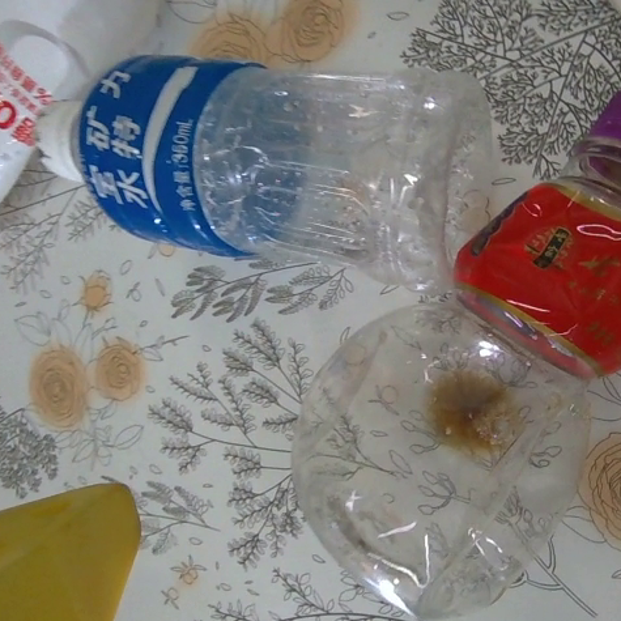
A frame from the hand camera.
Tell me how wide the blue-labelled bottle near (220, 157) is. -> ~5.3cm
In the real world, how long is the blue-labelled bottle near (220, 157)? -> ~16.1cm
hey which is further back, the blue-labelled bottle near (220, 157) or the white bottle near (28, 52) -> The white bottle
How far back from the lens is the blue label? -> ~14.6cm
